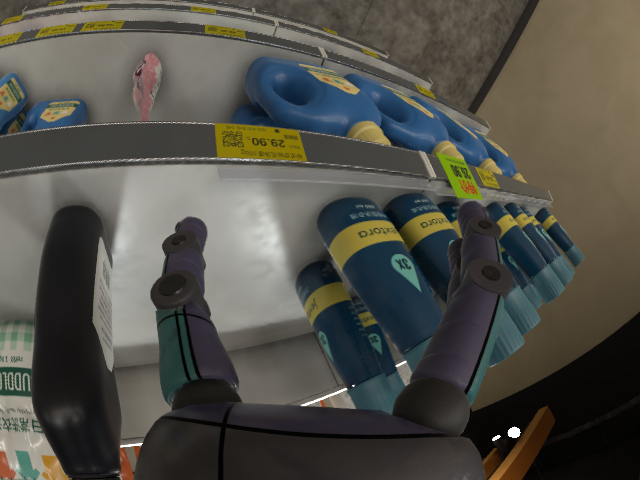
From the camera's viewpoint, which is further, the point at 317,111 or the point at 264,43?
the point at 264,43

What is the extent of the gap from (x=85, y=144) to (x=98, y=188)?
41 millimetres

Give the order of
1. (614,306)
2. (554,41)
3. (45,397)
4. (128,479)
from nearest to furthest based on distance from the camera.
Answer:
(45,397), (128,479), (614,306), (554,41)

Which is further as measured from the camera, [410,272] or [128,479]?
[128,479]

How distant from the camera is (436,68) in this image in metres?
1.852

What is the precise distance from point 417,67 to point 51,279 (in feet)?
7.667

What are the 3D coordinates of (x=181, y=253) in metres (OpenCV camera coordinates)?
(-0.041, 0.004, 0.077)

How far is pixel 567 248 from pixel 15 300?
4.608 feet

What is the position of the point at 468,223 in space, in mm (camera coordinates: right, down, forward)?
(42, -5, 73)

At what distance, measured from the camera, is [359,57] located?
1036 millimetres

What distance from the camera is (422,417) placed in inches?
1.28

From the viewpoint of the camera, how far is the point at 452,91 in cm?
210.1

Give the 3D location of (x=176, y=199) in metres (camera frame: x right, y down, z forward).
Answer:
(-0.134, -0.038, 0.239)

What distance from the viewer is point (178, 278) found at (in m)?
0.066

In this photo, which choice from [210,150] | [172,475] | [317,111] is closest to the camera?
[172,475]

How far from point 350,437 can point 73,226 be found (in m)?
0.246

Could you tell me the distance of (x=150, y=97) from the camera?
37.9 cm

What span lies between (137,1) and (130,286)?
53.00 inches

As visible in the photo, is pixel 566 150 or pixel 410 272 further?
pixel 566 150

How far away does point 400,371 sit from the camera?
1115 mm

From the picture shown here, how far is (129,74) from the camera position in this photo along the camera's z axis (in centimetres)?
42.1

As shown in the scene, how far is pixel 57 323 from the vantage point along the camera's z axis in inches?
4.82

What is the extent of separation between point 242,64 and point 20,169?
20.40 inches
